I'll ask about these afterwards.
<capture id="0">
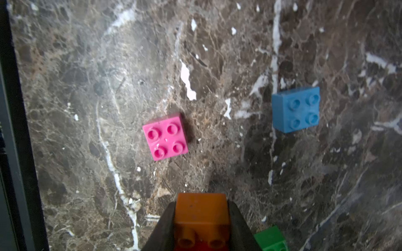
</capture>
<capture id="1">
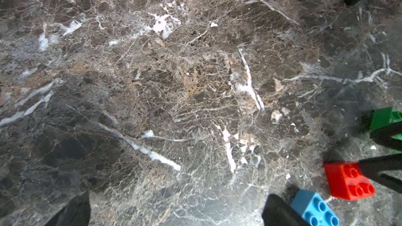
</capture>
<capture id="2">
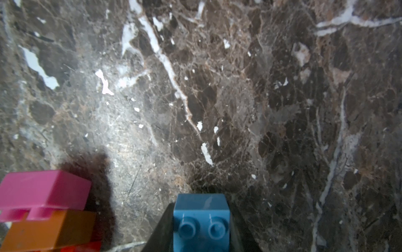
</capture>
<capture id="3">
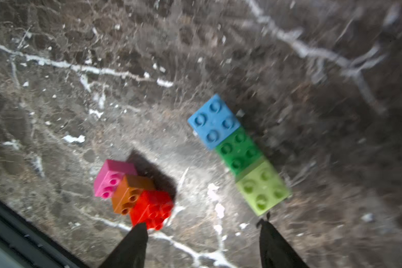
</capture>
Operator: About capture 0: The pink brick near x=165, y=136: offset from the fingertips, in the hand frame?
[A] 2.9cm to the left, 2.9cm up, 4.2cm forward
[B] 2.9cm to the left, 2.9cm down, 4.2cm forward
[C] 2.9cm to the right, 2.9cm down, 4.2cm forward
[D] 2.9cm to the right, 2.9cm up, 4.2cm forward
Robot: [A] 2.9cm to the left, 2.9cm up, 4.2cm forward
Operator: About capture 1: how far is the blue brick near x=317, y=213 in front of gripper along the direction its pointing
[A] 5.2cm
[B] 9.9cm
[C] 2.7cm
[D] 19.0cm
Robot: [A] 5.2cm
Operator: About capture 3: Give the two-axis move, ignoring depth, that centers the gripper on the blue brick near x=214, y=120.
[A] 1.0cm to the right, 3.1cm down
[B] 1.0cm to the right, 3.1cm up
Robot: [B] 1.0cm to the right, 3.1cm up
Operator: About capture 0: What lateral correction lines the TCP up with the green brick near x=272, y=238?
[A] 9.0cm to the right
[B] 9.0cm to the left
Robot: [A] 9.0cm to the right
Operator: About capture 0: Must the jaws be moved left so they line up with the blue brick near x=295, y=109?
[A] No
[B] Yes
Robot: [A] No
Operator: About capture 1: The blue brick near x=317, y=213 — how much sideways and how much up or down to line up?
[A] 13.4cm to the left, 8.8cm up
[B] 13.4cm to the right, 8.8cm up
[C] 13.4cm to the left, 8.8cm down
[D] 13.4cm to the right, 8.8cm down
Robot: [D] 13.4cm to the right, 8.8cm down
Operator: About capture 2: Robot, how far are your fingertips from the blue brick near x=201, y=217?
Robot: 1.8cm
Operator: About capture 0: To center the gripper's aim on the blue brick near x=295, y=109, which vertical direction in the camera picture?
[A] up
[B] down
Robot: [A] up
